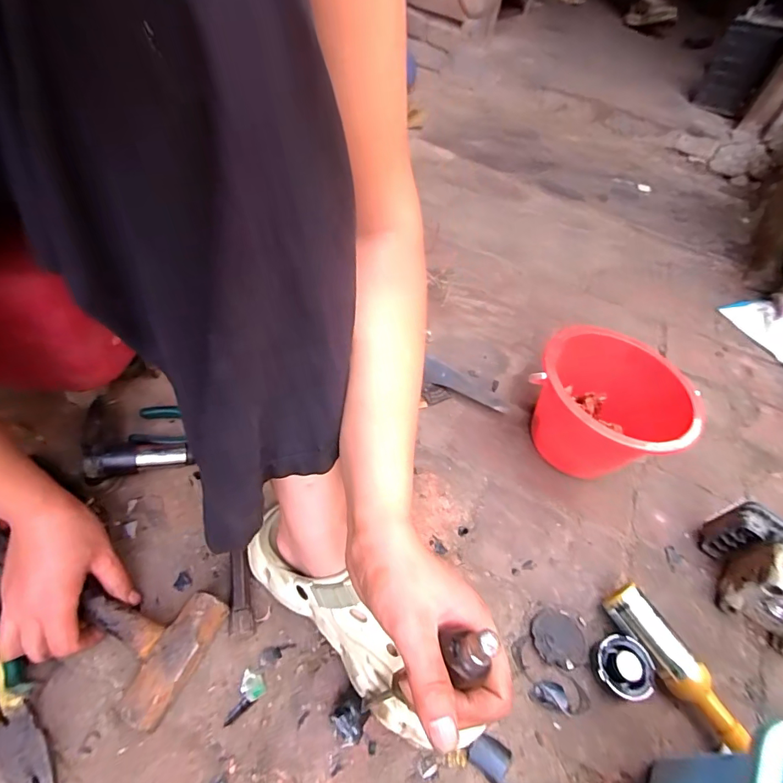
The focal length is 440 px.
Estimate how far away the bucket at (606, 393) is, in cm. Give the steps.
Edges: (530, 418), (704, 418)
Actual size across the line of sight ≈ 22.0 cm
Size in the image = 704 − 530 = 174 px
Distance from the camera = focal length × actual size ÷ size in the image = 440 × 22.0 ÷ 174 = 55.6 cm
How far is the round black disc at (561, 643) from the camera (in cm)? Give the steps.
Edges: (557, 609), (557, 668)
Actual size across the line of sight ≈ 5.9 cm
Size in the image = 668 − 609 = 59 px
Distance from the camera = focal length × actual size ÷ size in the image = 440 × 5.9 ÷ 59 = 44.0 cm
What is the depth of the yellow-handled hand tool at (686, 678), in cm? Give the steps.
Edges: (612, 592), (748, 749)
Actual size across the line of sight ≈ 20.2 cm
Size in the image = √((748 − 612)² + (749 − 592)²) = 208 px
Distance from the camera = focal length × actual size ÷ size in the image = 440 × 20.2 ÷ 208 = 42.7 cm
